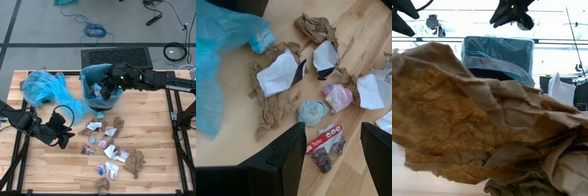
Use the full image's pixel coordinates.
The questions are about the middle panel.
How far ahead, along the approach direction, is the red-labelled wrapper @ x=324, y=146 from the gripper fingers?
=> Approx. 5.8 inches
